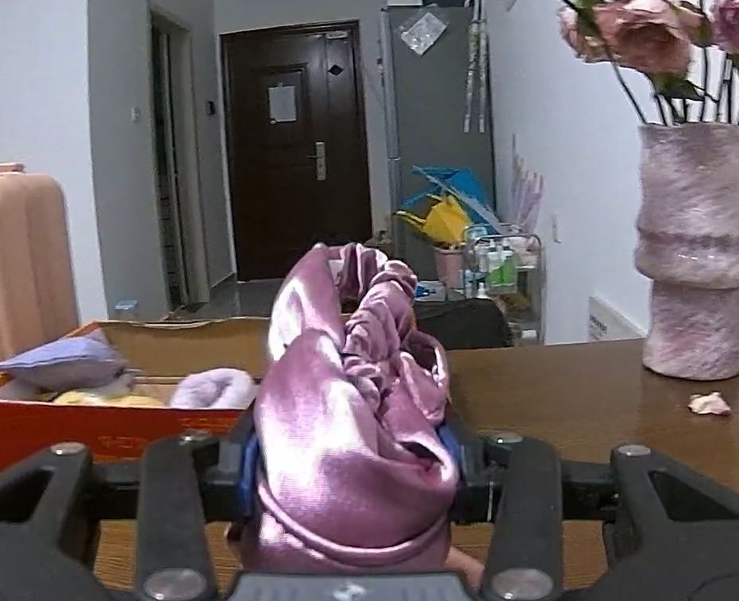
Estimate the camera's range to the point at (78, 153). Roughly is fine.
263 centimeters
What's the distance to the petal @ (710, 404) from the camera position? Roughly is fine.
44 centimeters
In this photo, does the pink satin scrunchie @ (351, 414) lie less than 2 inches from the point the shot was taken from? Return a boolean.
false
